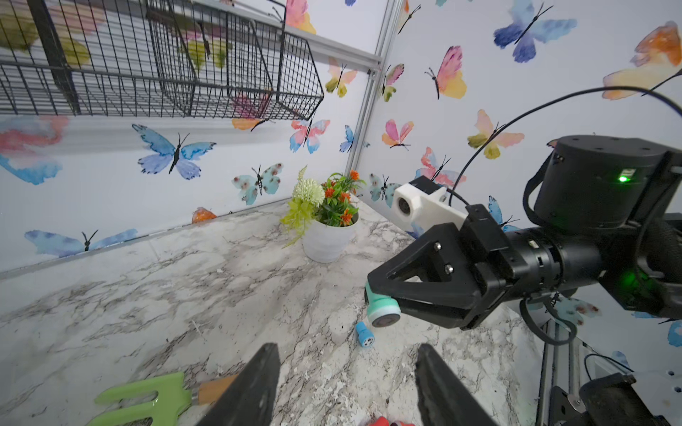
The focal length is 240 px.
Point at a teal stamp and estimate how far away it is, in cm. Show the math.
Pixel: (382, 307)
Endpoints: (367, 305), (397, 303)
Size in pixels = √((397 - 367)² + (305 - 303)²) = 30 px
Actual size ≈ 2.1 cm
Depth = focal length × actual size / size in pixels = 240 × 2.1 / 30 = 16.8 cm
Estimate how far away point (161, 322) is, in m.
0.371
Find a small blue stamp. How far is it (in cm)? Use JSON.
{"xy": [363, 334], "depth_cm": 42.8}
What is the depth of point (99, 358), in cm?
31.9
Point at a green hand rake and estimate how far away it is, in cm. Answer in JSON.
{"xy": [169, 400], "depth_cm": 30.0}
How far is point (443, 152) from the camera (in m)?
0.698
